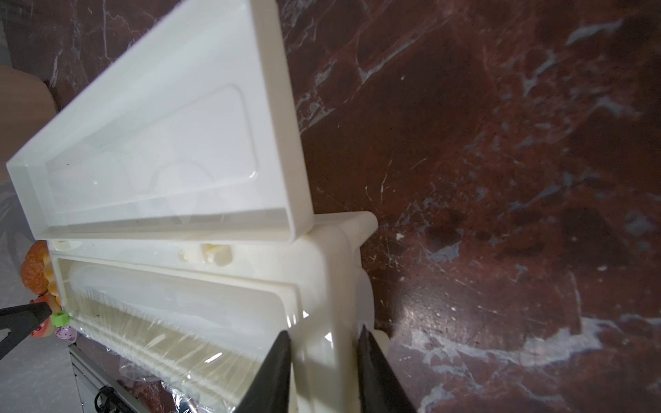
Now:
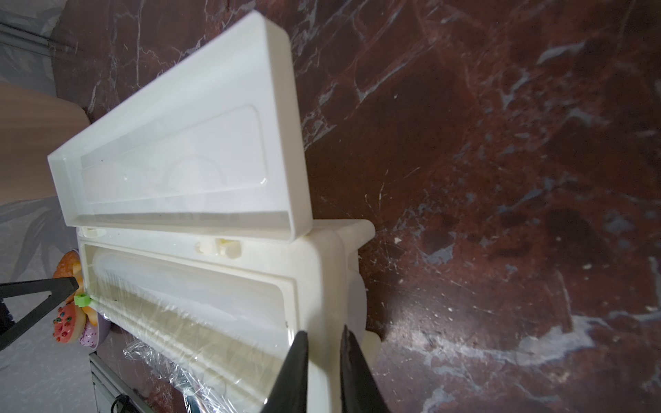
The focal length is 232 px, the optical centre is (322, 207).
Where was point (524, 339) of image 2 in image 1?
[530, 340]
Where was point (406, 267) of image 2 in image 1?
[407, 265]
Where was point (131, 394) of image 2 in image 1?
[115, 386]
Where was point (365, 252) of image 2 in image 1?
[364, 248]
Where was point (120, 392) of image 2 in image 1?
[103, 384]
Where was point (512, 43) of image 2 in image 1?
[538, 19]
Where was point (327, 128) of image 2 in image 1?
[324, 112]
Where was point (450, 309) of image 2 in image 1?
[454, 308]
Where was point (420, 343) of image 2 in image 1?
[420, 342]
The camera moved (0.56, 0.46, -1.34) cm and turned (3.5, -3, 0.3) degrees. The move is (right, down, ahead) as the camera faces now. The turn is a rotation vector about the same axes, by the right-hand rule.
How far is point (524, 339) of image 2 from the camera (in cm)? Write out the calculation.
Match in image 1: (530, 340)
Lens distortion: small, but non-square pixels can throw off triangulation
Depth: about 12.0 cm
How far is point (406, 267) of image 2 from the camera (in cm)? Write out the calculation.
Match in image 1: (407, 265)
Lens distortion: small
Without the rotation = (407, 265) rotated by (-3.5, 3, -0.3) degrees = (423, 281)
Disparity in x = 423 - 406 = 17 px
Pixels from centre = 423 - 322 = 101 px
Depth = (focal length * move right - pixels from centre * move ahead) / disparity = (232 * 0.56 - 101 * (-1.34)) / 17 = (129.92 - (-135.34)) / 17 = 265.26 / 17 = 15.6 cm
